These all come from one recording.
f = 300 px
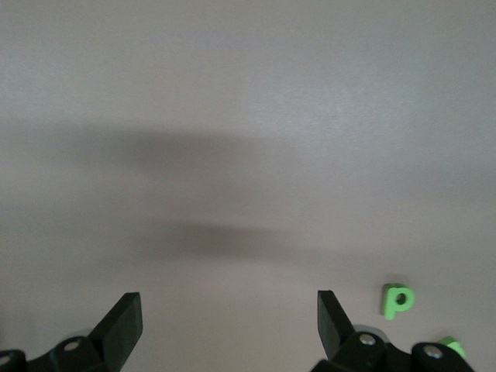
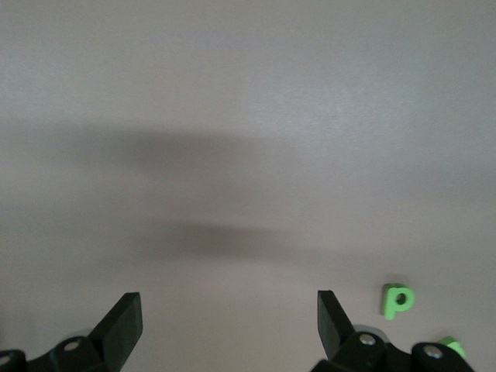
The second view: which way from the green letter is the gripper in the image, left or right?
Left.
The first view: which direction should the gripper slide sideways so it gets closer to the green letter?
Right.
